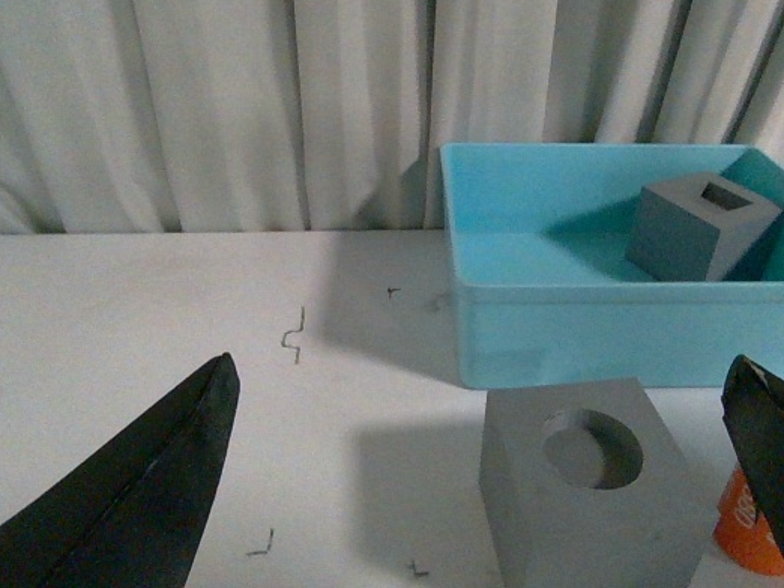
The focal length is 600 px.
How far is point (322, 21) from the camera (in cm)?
50.3
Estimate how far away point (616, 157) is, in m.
0.591
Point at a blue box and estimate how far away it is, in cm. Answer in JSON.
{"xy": [553, 306], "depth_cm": 39.2}
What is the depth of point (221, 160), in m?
0.584
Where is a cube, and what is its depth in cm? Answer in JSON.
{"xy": [592, 506], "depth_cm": 27.4}
